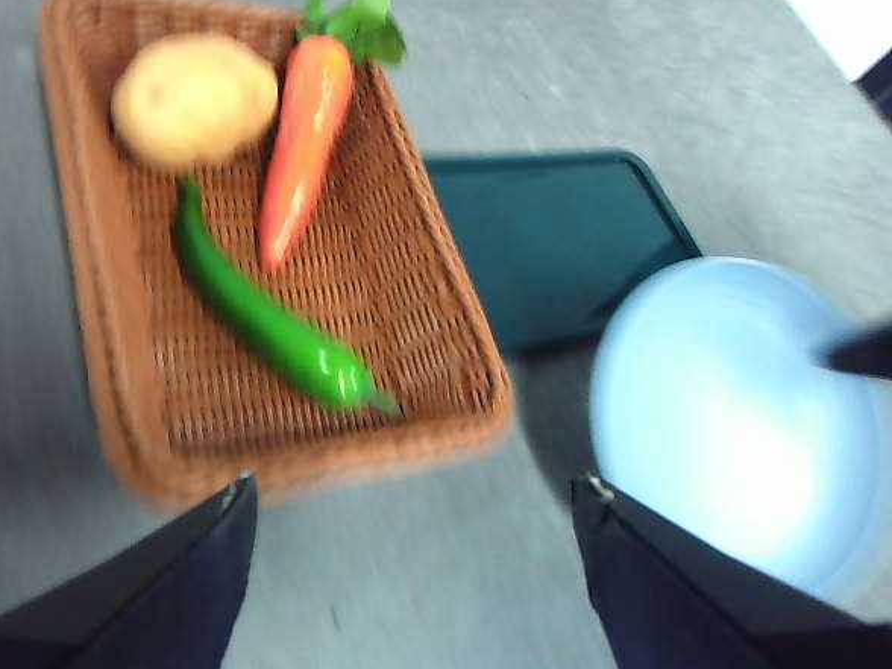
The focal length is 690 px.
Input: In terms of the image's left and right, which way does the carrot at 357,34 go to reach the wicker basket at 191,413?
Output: left
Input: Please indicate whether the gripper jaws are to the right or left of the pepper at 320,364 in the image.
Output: right
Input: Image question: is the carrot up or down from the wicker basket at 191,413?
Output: up
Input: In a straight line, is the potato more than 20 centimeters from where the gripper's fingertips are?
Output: yep
